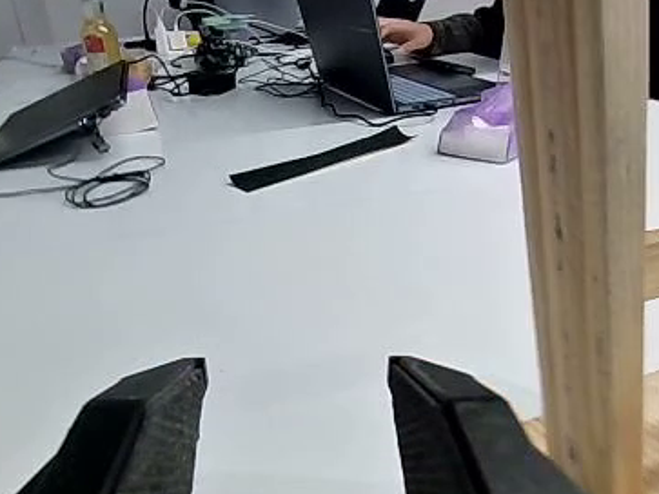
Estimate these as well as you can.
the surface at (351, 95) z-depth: 0.985m
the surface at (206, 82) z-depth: 1.156m
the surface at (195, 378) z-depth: 0.088m
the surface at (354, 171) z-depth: 0.735m
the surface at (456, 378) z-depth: 0.082m
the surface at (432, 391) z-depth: 0.077m
